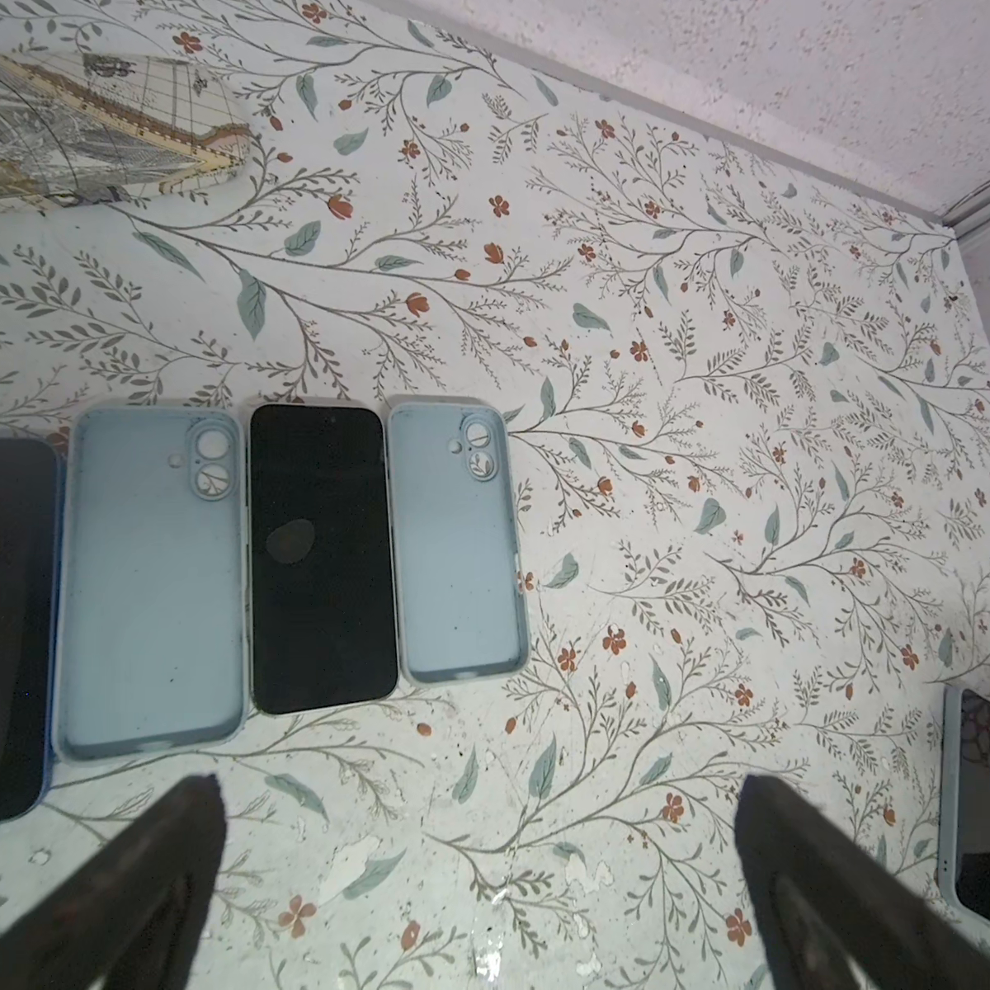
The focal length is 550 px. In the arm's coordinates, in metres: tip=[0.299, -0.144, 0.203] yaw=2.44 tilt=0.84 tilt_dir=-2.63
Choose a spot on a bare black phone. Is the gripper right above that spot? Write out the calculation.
Bare black phone: at (322, 557)
Going straight down, the gripper lands at: (326, 727)
Error right in the picture ≈ -0.008 m
Error up in the picture ≈ 0.077 m
Picture right, in the arm's axes = (cos(yaw), sin(yaw)) = (cos(2.44), sin(2.44)) = (-0.764, 0.645)
Picture up, in the arm's axes = (-sin(yaw), cos(yaw)) = (-0.645, -0.764)
Move = error right × picture right + error up × picture up = -0.008 × (-0.764, 0.645) + 0.077 × (-0.645, -0.764) = (-0.044, -0.064) m
Goal = tip + move = (0.299, -0.144) + (-0.044, -0.064) = (0.255, -0.208) m
Distance to move = √((-0.044)² + (-0.064)²) = 0.078 m
Lined up (within 0.02 m)? 0.078 ≥ 0.02, so no
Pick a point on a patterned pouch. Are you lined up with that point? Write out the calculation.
Patterned pouch: at (52, 129)
Going straight down, the gripper lands at: (326, 727)
Error right in the picture ≈ -0.149 m
Error up in the picture ≈ 0.254 m
Picture right, in the arm's axes = (cos(yaw), sin(yaw)) = (cos(2.44), sin(2.44)) = (-0.764, 0.645)
Picture up, in the arm's axes = (-sin(yaw), cos(yaw)) = (-0.645, -0.764)
Move = error right × picture right + error up × picture up = -0.149 × (-0.764, 0.645) + 0.254 × (-0.645, -0.764) = (-0.050, -0.290) m
Goal = tip + move = (0.299, -0.144) + (-0.050, -0.290) = (0.249, -0.434) m
Distance to move = √((-0.050)² + (-0.290)²) = 0.294 m
Lined up (within 0.02 m)? 0.294 ≥ 0.02, so no
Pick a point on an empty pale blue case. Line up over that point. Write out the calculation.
Empty pale blue case: at (149, 582)
Going straight down, the gripper lands at: (326, 727)
Error right in the picture ≈ -0.083 m
Error up in the picture ≈ 0.061 m
Picture right, in the arm's axes = (cos(yaw), sin(yaw)) = (cos(2.44), sin(2.44)) = (-0.764, 0.645)
Picture up, in the arm's axes = (-sin(yaw), cos(yaw)) = (-0.645, -0.764)
Move = error right × picture right + error up × picture up = -0.083 × (-0.764, 0.645) + 0.061 × (-0.645, -0.764) = (0.024, -0.100) m
Goal = tip + move = (0.299, -0.144) + (0.024, -0.100) = (0.323, -0.244) m
Distance to move = √(0.024² + (-0.100)²) = 0.103 m
Already lined up (within 0.02 m)? 0.103 ≥ 0.02, so no
